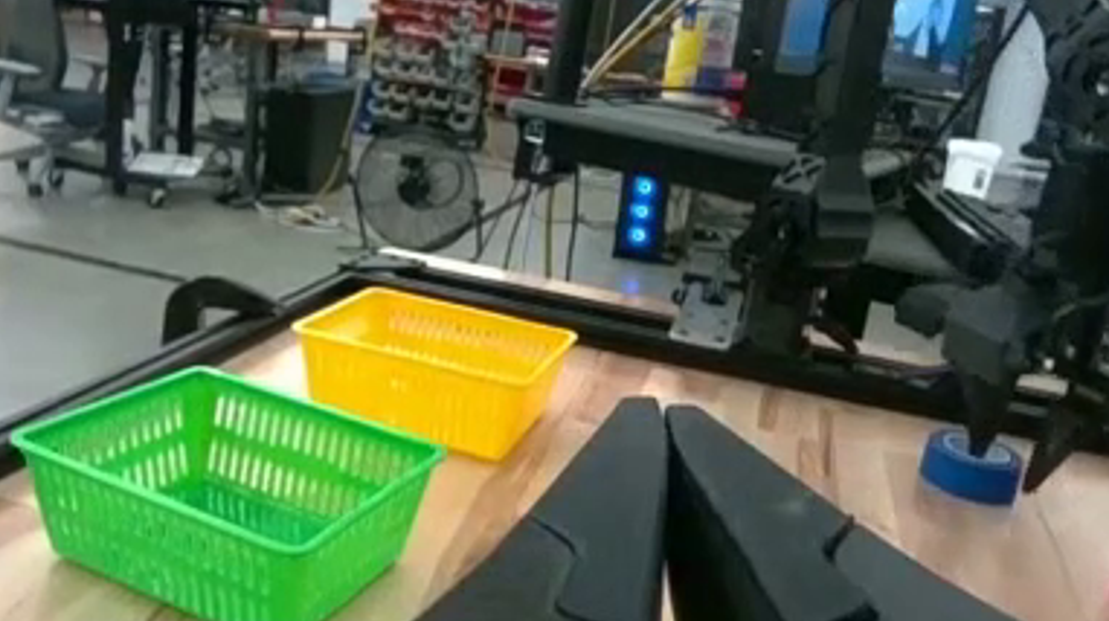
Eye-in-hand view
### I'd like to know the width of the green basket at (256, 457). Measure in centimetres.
18.6cm

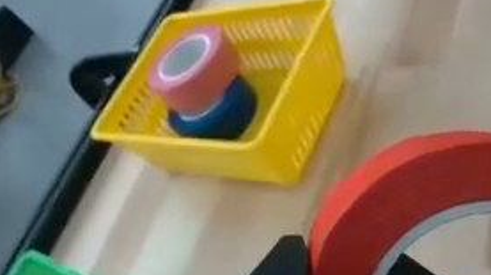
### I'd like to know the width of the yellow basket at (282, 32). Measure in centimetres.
15.7cm

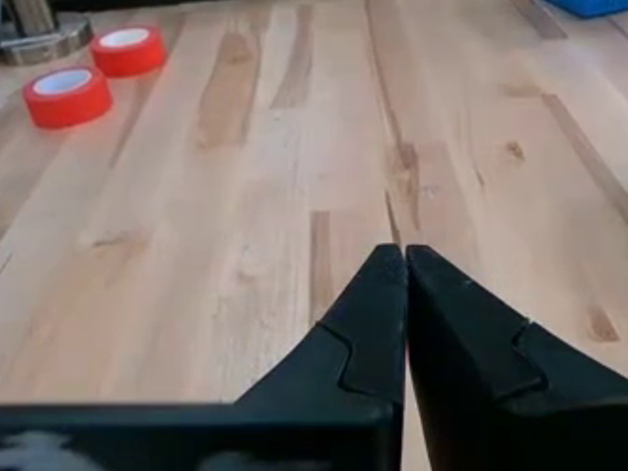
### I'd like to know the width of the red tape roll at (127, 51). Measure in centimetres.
5.6cm

